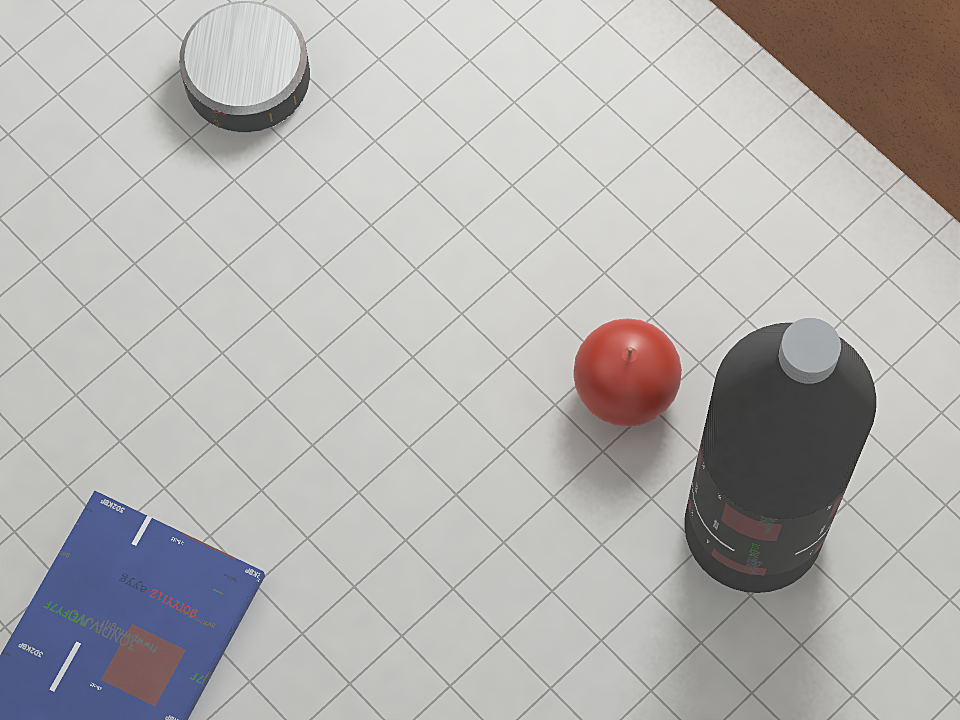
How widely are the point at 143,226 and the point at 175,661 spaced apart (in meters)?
0.299

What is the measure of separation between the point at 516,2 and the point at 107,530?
45.8 cm

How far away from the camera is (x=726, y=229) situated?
159.5cm

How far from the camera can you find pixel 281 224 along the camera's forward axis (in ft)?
5.251

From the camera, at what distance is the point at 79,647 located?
148.8 cm

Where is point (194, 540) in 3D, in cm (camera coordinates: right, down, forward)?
(-17.8, 11.3, 151.2)

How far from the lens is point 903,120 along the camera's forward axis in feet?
5.732

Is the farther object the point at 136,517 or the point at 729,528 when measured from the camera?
the point at 136,517

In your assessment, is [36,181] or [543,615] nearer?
[543,615]

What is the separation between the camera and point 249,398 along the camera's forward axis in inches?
61.30

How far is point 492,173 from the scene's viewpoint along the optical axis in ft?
5.289

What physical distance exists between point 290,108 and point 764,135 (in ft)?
1.039

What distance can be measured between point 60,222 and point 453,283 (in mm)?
264

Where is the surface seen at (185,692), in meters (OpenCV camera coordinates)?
(-0.179, 0.203, 1.477)

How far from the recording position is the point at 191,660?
1484mm

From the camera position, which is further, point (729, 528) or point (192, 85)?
point (192, 85)

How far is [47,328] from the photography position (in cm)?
157.6
